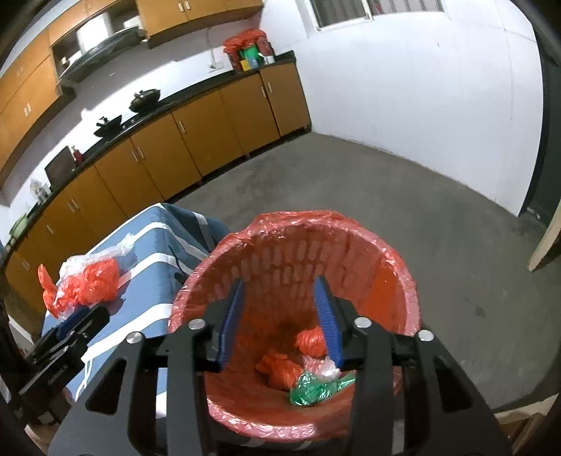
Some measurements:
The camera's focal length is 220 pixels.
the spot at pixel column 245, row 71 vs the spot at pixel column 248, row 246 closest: The spot at pixel column 248, row 246
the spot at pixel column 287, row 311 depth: 0.40 m
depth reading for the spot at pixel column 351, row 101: 1.35 m
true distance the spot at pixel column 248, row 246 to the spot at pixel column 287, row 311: 0.17 m
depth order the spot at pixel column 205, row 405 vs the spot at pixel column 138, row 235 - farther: The spot at pixel column 138, row 235
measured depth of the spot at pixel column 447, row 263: 0.65 m
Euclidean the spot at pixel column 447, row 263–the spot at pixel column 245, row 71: 1.88 m
